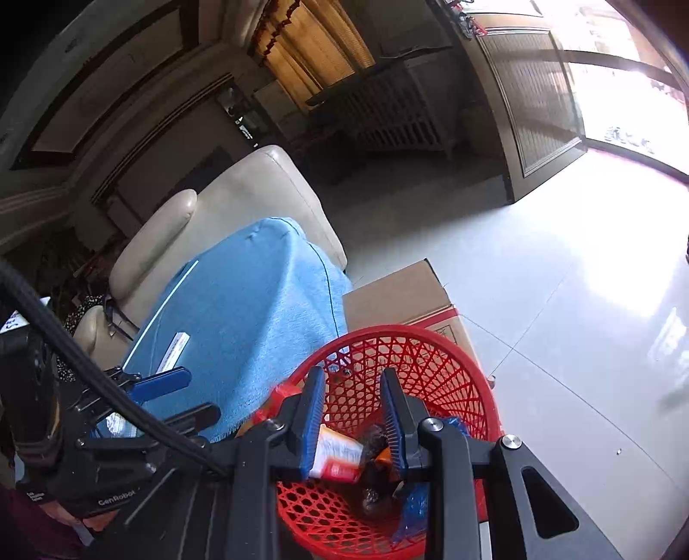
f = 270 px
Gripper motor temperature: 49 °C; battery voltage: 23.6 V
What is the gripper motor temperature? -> The gripper motor temperature is 49 °C.
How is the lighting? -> Bright daylight overexposes the doorway at the right, while the left side of the room is dim.
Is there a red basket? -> Yes, there is a red basket with holes in its sides.
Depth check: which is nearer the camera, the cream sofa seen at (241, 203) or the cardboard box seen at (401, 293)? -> The cardboard box.
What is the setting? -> It is an indoor room with a shiny tiled floor and an open door.
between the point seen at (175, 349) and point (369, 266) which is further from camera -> Point (369, 266).
